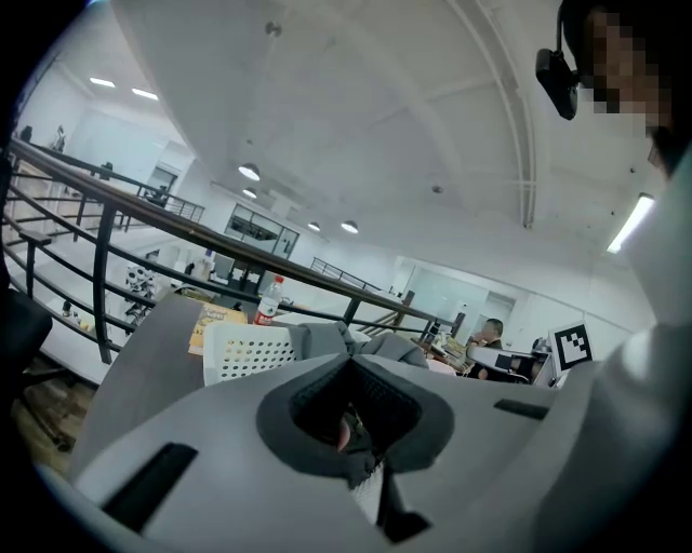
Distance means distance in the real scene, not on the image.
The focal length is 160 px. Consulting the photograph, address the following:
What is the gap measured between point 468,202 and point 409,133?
2.034 meters

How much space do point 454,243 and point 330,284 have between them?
3.921 m

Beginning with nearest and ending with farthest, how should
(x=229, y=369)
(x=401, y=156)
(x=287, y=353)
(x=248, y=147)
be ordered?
(x=229, y=369), (x=287, y=353), (x=401, y=156), (x=248, y=147)

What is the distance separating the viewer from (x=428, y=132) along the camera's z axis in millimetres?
2030

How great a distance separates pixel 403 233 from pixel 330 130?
325.4cm

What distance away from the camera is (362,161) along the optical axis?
3.294 metres

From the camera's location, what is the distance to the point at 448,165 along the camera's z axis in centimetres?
245.2

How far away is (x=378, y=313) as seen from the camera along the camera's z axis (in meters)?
3.621

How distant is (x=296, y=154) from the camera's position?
11.799 ft

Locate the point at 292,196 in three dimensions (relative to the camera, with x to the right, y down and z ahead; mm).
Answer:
(-2141, -3016, 5757)

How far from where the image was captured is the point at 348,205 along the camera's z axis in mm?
5424

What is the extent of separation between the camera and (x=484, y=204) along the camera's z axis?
9.268 ft

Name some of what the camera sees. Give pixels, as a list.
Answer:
- white ceiling (356,108)

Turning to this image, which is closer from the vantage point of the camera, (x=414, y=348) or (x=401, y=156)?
(x=414, y=348)

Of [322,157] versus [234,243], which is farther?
[322,157]

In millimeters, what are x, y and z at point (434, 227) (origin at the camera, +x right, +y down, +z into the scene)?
(2287, -1254, 3980)

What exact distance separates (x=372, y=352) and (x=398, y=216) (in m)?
5.019

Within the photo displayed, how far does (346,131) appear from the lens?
8.541ft
